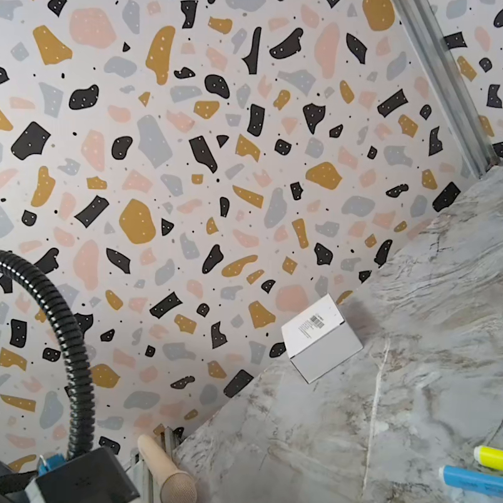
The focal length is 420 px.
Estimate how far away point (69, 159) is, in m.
0.64
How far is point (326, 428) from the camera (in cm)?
51.3
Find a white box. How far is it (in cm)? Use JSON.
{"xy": [320, 338], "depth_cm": 57.1}
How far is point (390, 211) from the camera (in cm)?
75.7
